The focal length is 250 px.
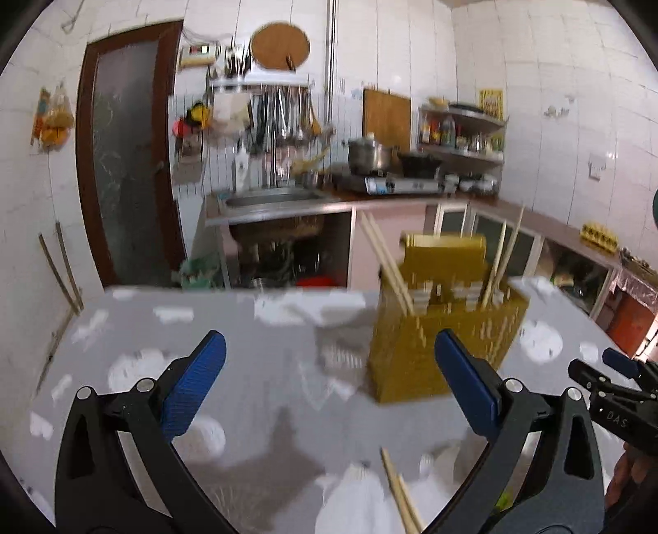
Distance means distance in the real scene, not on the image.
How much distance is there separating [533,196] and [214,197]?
2190 mm

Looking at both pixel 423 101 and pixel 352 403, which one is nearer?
pixel 352 403

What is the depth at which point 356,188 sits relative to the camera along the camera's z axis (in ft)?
4.083

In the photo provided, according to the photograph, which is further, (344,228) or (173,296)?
(344,228)

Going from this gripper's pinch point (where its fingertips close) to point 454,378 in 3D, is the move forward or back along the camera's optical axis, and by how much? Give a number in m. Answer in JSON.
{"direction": "back", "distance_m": 0.046}

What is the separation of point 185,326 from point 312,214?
0.762 meters

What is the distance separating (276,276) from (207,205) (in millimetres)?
539

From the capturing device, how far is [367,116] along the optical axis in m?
1.512

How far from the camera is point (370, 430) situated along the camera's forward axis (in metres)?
0.214

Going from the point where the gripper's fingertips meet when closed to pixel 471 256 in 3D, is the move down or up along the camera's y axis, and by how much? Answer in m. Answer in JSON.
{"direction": "up", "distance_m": 0.040}

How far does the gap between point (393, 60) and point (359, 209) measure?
4.403ft

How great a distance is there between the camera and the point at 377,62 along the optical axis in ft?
4.524

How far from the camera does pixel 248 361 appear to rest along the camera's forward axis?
291 millimetres

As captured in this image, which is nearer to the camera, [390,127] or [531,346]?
[531,346]

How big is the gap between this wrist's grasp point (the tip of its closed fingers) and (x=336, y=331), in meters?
0.231

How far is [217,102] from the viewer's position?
97.8 cm

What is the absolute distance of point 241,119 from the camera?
3.647 feet

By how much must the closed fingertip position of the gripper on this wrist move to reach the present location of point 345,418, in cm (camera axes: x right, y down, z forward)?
(1.7, 12.8, 9.7)

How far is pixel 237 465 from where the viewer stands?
0.168m

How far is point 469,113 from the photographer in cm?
145.2

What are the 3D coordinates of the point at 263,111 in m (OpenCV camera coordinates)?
(-0.360, -0.823, 1.192)

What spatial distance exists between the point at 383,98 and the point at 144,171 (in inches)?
63.35

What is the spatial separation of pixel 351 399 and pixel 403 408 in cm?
5.9

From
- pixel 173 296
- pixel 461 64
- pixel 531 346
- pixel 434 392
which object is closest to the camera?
pixel 434 392

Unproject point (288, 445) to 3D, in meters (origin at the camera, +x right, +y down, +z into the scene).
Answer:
(-0.039, 0.177, 0.195)

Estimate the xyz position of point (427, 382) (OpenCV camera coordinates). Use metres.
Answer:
(0.103, 0.127, 0.231)

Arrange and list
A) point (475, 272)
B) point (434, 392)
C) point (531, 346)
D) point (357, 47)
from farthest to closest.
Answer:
point (357, 47)
point (531, 346)
point (475, 272)
point (434, 392)
